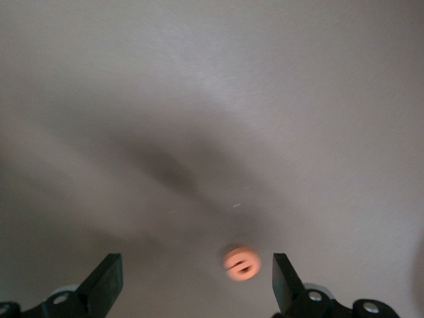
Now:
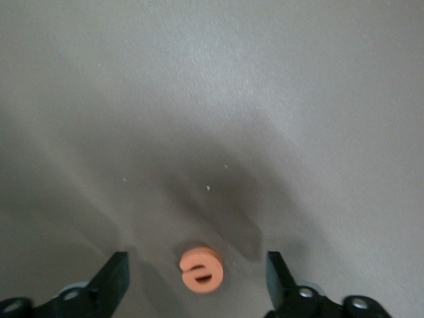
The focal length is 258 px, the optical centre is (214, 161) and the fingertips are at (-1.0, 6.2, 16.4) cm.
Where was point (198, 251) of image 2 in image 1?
[237, 251]
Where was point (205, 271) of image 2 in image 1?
[245, 264]
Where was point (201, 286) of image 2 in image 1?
[244, 274]
